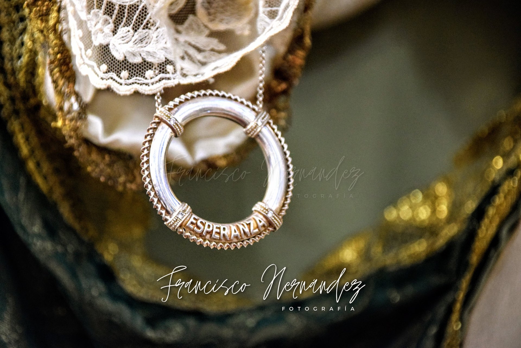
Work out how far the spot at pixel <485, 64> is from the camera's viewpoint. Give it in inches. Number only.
8.9
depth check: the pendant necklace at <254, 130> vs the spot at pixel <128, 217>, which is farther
spot at pixel <128, 217>
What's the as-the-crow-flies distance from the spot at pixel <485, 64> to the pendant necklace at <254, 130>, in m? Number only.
0.125
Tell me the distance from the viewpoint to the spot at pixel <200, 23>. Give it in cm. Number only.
15.0
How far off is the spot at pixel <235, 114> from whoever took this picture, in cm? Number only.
15.2
